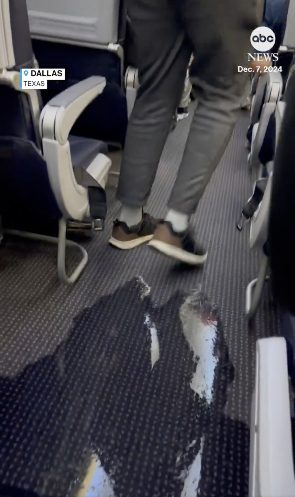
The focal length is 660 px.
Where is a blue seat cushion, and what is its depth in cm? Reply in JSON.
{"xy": [85, 150], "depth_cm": 259.3}
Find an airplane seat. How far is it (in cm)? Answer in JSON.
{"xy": [260, 227], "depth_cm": 217.9}
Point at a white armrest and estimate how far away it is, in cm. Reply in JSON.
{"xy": [68, 108], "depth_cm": 218.0}
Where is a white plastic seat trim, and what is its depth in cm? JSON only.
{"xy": [61, 150], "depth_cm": 219.1}
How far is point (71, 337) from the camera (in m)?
2.324
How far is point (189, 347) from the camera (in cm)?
233.6
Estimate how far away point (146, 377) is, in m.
2.209
